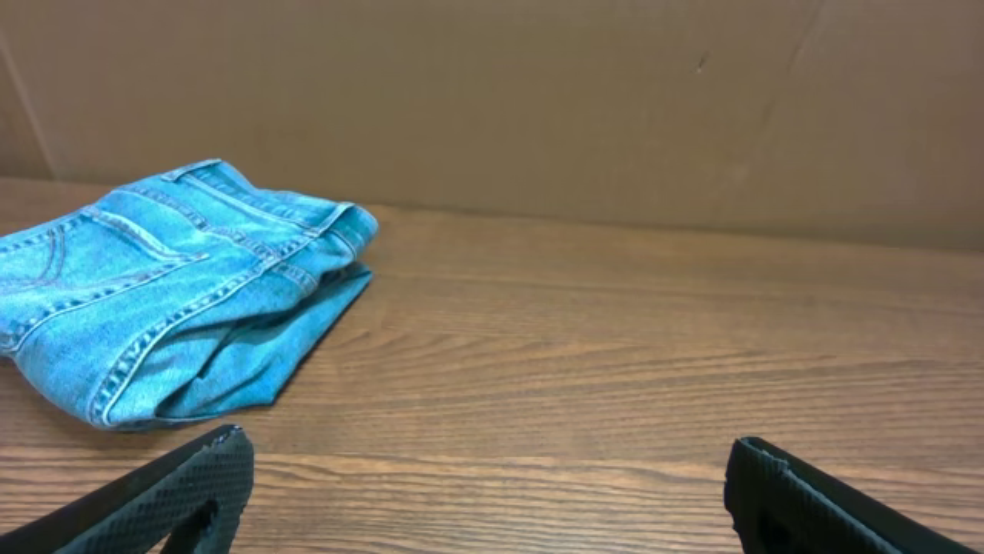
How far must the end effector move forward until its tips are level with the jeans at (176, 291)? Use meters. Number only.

0.203

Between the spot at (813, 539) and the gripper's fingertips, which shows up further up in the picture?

the gripper's fingertips

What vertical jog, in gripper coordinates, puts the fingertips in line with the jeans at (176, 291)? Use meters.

0.071 down

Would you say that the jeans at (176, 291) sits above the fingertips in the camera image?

yes

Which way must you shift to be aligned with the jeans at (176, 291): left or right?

left

